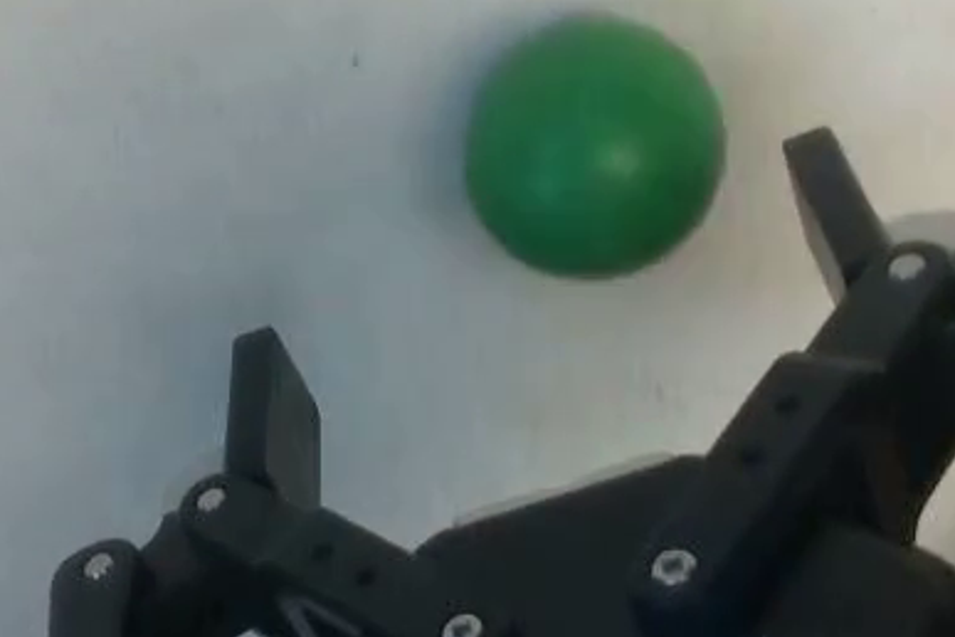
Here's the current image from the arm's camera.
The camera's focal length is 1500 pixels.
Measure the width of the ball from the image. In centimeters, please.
4.2 centimetres.
